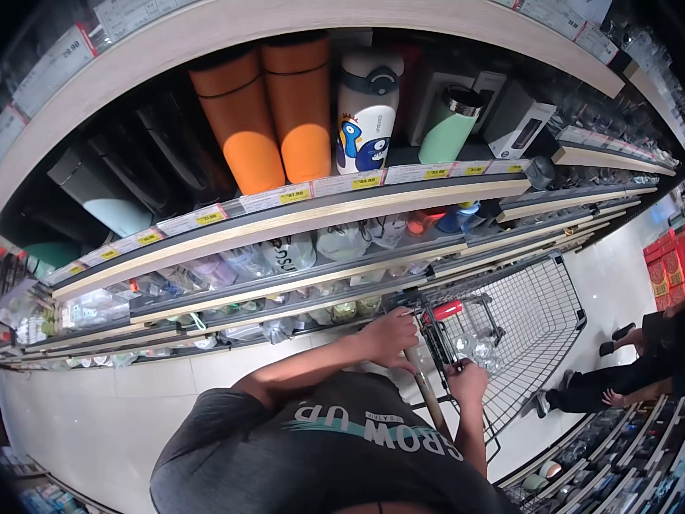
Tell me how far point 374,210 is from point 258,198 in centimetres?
15.5

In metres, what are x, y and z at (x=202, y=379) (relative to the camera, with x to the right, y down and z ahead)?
(-0.893, 0.755, 1.359)

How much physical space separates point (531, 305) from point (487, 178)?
99.0cm

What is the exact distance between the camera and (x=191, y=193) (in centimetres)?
29.9

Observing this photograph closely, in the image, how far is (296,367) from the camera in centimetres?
43.0

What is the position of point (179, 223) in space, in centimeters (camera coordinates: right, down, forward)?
(-22.0, -4.8, 30.5)

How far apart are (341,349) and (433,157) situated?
366mm

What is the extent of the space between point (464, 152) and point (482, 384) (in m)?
0.48

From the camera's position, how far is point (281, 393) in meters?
0.36

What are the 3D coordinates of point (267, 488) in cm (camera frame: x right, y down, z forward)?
(-6.2, 18.0, 14.0)

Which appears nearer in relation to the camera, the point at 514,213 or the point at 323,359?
the point at 323,359

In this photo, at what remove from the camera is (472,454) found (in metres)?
0.35

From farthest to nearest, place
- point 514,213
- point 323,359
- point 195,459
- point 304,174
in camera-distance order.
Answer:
point 514,213 > point 323,359 > point 304,174 > point 195,459

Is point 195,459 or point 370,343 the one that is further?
point 370,343

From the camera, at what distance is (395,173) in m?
0.34

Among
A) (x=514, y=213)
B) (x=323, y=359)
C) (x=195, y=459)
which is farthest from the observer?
(x=514, y=213)

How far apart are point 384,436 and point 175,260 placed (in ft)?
1.24

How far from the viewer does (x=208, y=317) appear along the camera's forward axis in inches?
35.94

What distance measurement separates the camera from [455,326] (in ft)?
3.37

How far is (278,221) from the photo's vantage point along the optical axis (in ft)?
1.12

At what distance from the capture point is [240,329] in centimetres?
105.5

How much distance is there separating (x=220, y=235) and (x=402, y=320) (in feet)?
1.24
